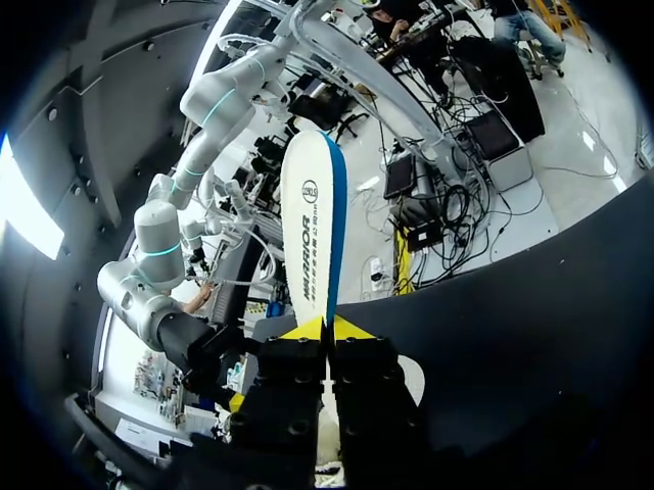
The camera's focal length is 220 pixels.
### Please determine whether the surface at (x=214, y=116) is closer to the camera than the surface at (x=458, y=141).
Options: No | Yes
Yes

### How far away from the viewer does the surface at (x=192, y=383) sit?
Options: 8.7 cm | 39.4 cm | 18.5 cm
18.5 cm

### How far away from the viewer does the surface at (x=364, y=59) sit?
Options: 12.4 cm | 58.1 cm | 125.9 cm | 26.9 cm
58.1 cm

